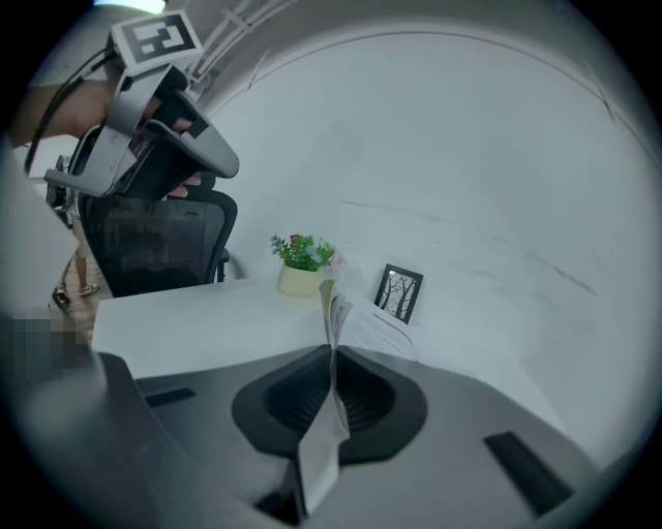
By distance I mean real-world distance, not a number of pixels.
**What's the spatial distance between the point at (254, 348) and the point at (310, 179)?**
60.7 cm

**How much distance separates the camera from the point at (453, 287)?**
37.9 cm

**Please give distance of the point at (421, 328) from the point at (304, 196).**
63.3 cm

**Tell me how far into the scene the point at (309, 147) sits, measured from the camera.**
57.0 cm

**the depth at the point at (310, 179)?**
58.0 cm

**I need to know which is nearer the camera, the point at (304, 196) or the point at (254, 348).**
the point at (254, 348)

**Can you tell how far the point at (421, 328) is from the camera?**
41.7 cm

